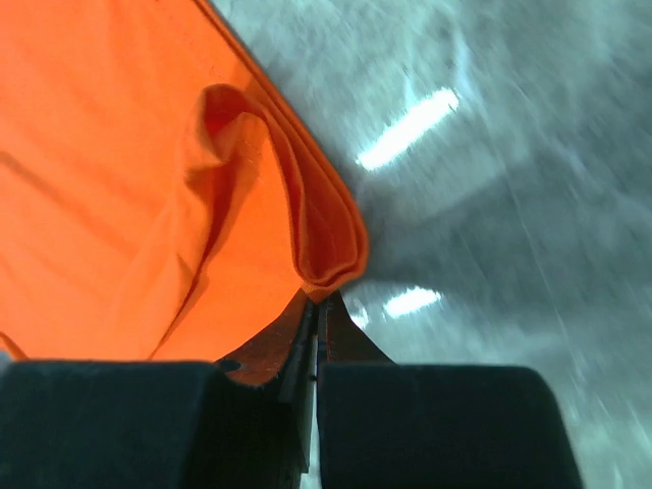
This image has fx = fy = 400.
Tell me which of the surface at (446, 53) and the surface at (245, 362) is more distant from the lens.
the surface at (446, 53)

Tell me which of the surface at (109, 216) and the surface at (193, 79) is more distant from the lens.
the surface at (109, 216)

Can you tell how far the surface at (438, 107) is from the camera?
approx. 4.4 in

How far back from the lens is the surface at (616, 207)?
approx. 3.9 in

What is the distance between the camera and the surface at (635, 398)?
approx. 4.6 in

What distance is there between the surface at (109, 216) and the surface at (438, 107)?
approx. 7.8 in

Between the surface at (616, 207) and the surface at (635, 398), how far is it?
approx. 2.4 in

